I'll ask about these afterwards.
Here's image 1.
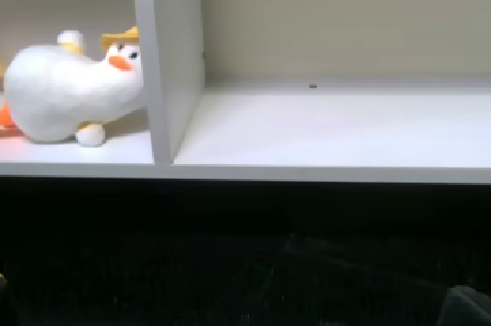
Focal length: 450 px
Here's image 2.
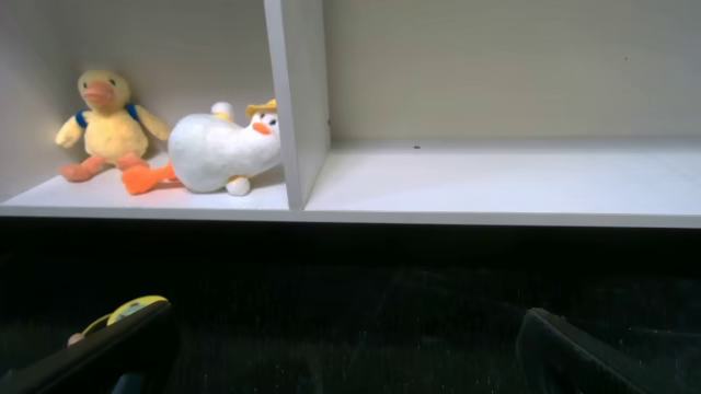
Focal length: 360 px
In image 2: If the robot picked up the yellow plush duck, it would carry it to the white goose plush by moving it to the right in the frame.
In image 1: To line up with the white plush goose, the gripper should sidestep left.
